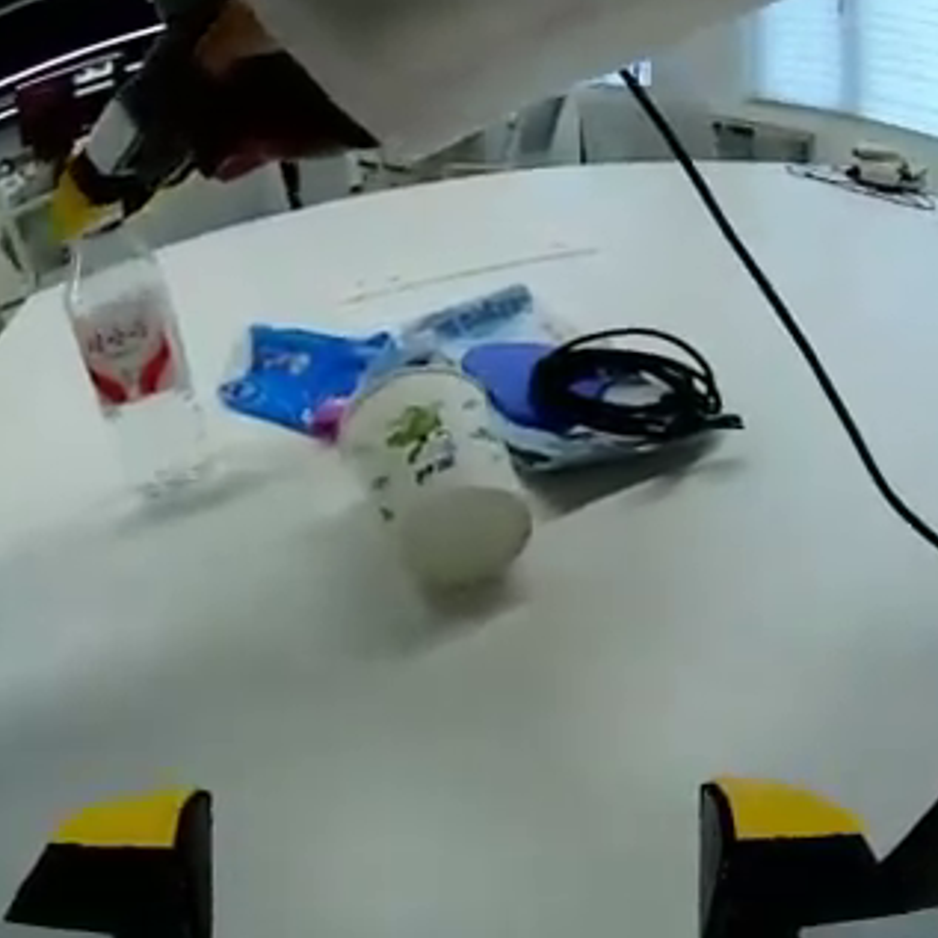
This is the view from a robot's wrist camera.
Operator: How wide does the hand have to open to take the paper cup?
1: 12.3 cm
2: 8.2 cm
3: 5.4 cm
4: 18.5 cm
Robot: 3: 5.4 cm
